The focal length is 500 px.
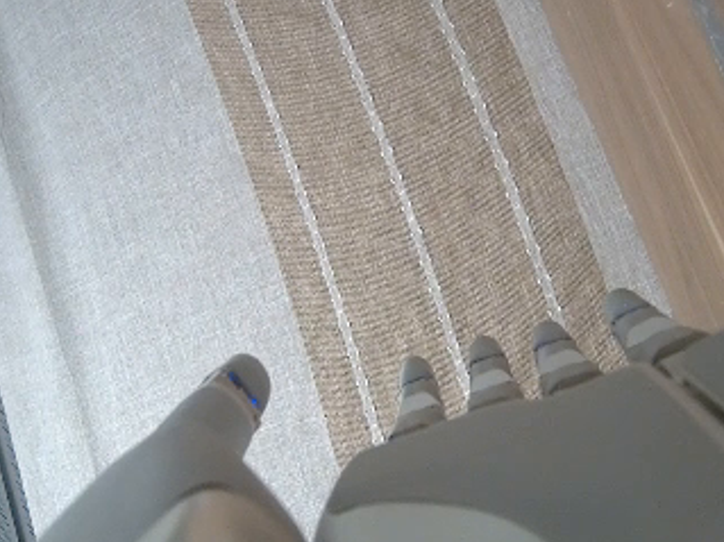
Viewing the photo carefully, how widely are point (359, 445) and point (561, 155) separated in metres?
0.336

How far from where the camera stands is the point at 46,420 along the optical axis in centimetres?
63.9

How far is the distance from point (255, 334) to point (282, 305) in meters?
0.044

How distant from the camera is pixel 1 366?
0.668 metres

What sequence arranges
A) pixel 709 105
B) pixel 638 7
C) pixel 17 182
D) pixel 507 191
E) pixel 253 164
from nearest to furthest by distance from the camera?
pixel 709 105
pixel 638 7
pixel 507 191
pixel 253 164
pixel 17 182

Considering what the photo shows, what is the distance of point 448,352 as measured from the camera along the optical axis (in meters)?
0.500

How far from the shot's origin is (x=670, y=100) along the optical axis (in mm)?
312

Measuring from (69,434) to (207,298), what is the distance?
24.6 centimetres

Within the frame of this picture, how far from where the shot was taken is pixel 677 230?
37.2 centimetres

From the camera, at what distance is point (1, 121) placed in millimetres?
691

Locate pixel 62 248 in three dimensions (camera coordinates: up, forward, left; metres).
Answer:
(0.024, 0.648, 0.375)

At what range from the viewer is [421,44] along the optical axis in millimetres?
533

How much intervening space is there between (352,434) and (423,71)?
0.356 meters

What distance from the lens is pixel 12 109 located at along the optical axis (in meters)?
0.686

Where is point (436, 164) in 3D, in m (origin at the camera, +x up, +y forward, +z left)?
(0.099, 0.519, -0.078)

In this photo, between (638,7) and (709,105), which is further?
(638,7)

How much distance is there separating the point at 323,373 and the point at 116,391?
26.6 centimetres

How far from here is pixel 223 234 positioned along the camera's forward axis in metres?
0.583

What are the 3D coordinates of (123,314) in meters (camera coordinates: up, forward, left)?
(-0.049, 0.615, 0.286)

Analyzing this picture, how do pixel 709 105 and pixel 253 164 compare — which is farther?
pixel 253 164

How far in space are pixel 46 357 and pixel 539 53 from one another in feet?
2.169

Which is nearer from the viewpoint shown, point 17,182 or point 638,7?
point 638,7

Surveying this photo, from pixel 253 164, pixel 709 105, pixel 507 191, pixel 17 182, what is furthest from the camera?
pixel 17 182
